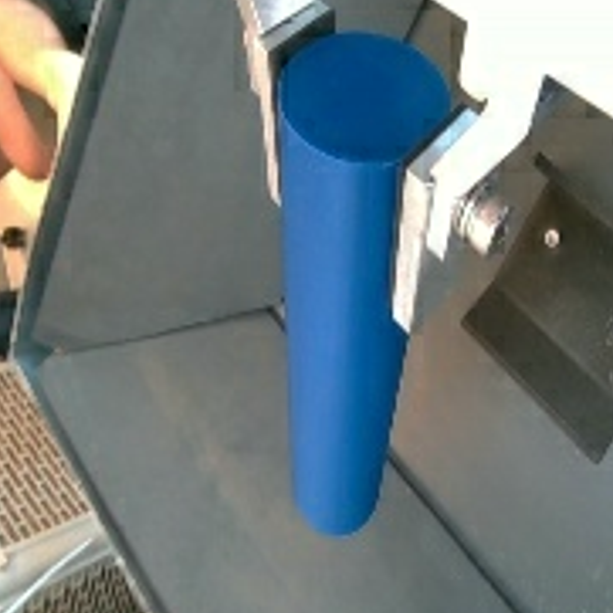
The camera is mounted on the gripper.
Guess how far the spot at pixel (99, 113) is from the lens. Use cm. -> about 45.4 cm
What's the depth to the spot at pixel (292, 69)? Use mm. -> about 134 mm
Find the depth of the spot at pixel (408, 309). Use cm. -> about 13.0 cm
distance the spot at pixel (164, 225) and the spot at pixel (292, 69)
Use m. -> about 0.377 m
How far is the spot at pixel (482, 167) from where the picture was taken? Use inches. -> about 4.1 in
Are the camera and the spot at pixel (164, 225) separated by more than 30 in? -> nope
